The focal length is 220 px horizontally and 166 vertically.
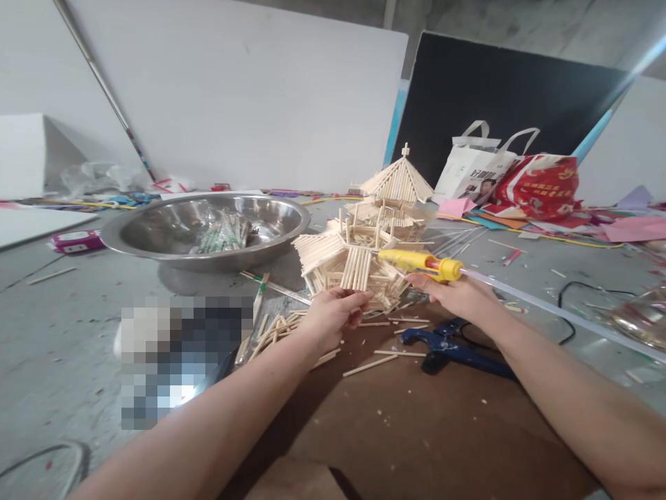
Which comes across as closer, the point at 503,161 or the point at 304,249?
the point at 304,249

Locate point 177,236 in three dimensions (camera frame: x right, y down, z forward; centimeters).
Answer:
(-30.1, -3.5, 47.0)

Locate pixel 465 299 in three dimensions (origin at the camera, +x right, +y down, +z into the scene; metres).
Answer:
(0.136, 0.068, 0.213)

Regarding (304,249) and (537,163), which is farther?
(537,163)

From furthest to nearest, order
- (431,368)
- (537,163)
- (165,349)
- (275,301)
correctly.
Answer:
(537,163) → (275,301) → (165,349) → (431,368)

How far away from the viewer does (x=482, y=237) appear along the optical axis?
1.997 feet

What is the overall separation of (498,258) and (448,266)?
0.434m

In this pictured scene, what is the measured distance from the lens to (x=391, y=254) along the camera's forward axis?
0.871 ft

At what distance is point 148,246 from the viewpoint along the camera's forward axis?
0.440 m

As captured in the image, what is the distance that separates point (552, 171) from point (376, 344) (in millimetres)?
844

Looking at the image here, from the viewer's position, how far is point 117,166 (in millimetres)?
670

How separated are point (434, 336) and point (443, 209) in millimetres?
628

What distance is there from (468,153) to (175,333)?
0.970 m

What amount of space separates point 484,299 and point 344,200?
74.0 centimetres

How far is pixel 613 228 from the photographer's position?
0.644 meters

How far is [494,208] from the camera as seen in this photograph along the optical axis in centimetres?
78.4

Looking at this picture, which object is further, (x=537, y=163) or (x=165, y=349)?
(x=537, y=163)

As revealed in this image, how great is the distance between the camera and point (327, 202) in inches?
31.74

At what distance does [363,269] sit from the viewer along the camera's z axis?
0.304 m

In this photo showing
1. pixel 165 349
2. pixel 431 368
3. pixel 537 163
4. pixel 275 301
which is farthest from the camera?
pixel 537 163

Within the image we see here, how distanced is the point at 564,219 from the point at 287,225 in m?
0.975

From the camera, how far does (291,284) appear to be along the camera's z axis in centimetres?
42.1

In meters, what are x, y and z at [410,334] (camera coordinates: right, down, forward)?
(0.112, 0.160, 0.307)
